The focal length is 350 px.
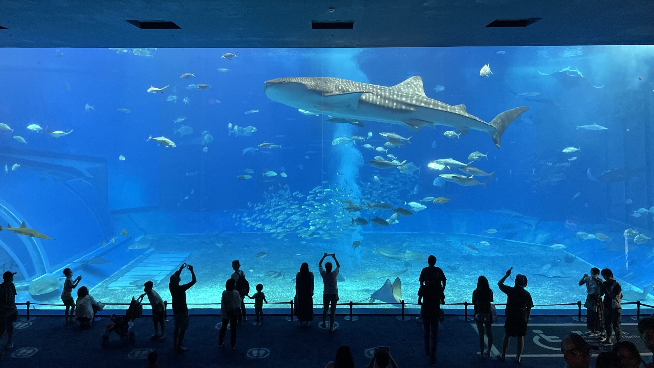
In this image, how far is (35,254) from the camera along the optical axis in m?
16.8

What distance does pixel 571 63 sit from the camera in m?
33.2

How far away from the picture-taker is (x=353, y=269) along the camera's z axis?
1591 cm

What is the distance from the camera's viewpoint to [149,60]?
153 ft

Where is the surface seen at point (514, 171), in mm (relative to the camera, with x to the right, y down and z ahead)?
(27653, -1835, 51625)

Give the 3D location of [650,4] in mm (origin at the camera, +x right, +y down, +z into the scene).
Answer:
(3635, -2018, 3922)

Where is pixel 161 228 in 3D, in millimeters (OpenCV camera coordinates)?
(-15536, 4163, 32719)

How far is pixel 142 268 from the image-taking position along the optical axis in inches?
680

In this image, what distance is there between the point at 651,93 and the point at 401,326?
25.6 metres

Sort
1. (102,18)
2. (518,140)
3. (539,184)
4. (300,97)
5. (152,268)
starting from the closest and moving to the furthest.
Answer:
(102,18) → (300,97) → (152,268) → (539,184) → (518,140)

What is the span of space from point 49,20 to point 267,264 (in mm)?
12423

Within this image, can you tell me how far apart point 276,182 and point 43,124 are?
26099 mm

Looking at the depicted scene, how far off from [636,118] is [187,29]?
25694 millimetres

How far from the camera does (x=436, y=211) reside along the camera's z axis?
34750 mm

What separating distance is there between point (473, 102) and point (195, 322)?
126 ft

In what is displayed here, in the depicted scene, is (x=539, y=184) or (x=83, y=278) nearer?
(x=83, y=278)

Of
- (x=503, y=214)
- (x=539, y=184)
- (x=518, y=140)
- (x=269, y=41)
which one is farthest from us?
(x=518, y=140)

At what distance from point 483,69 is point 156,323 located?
12.2m

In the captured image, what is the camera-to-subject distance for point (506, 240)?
23203 millimetres

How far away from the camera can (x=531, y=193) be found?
4503cm

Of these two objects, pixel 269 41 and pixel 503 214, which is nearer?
pixel 269 41

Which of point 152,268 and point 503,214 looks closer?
point 152,268

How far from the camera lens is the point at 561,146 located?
35.5 m
